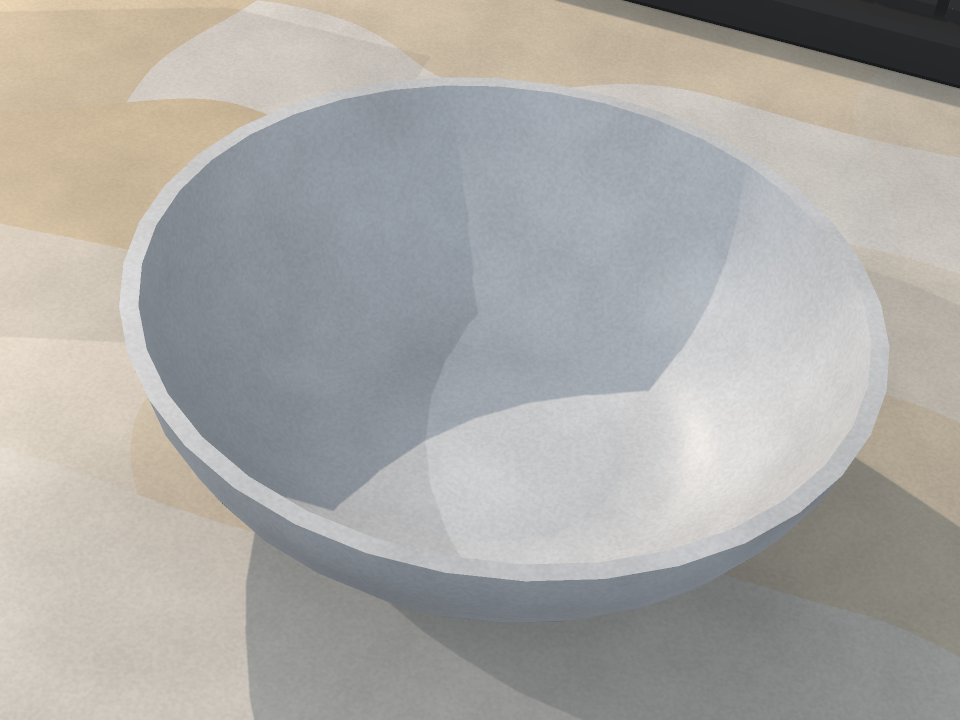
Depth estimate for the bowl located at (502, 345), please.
~0.300 metres
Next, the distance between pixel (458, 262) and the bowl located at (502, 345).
~0.020 metres
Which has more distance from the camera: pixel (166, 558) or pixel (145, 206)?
Pixel (145, 206)
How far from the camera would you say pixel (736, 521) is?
~0.254 metres
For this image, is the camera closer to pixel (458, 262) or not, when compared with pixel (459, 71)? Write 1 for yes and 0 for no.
1
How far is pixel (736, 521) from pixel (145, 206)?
~0.150 metres
